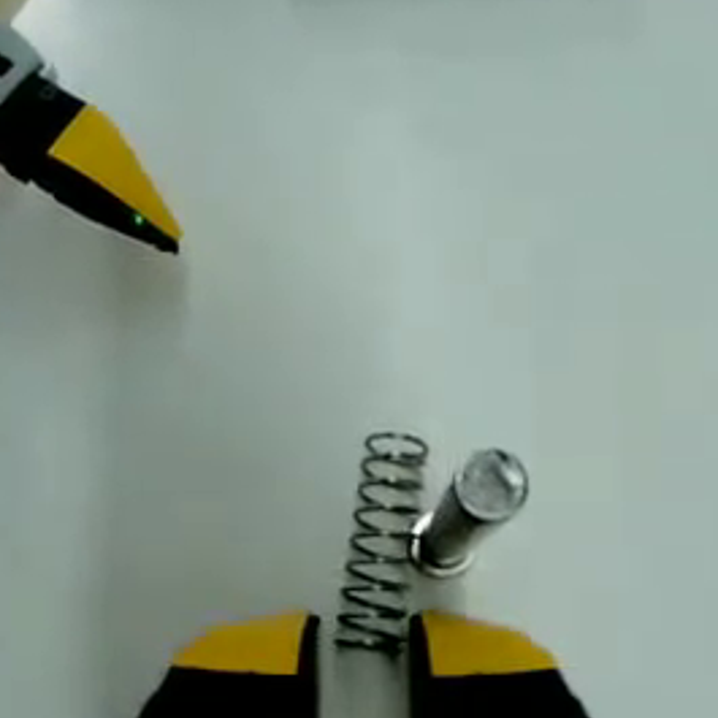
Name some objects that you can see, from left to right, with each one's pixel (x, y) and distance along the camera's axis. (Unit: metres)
1. metal coil spring: [372, 616], 0.123 m
2. silver metal cylinder: [489, 489], 0.081 m

